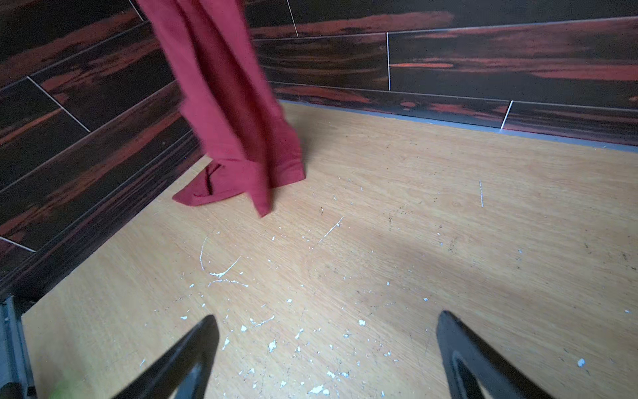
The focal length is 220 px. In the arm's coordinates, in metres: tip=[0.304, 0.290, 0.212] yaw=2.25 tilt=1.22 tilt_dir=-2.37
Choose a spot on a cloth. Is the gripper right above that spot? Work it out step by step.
Cloth: at (231, 110)
Spot straight below the gripper: (365, 377)
Offset right in the picture ≈ -0.149 m
Offset up in the picture ≈ 0.298 m
Picture right, in the arm's axes = (cos(yaw), sin(yaw)) = (cos(2.25), sin(2.25)) = (-0.628, 0.778)
Picture up, in the arm's axes = (-sin(yaw), cos(yaw)) = (-0.778, -0.628)
Move = offset right * picture right + offset up * picture up = -0.149 * (-0.628, 0.778) + 0.298 * (-0.778, -0.628) = (-0.138, -0.303) m
Goal = tip + move = (0.304, 0.290) + (-0.138, -0.303) = (0.166, -0.013) m
Length of the move = sqrt((-0.138)^2 + (-0.303)^2) = 0.333 m
Lined up (within 0.02 m)? 0.333 >= 0.02, so no
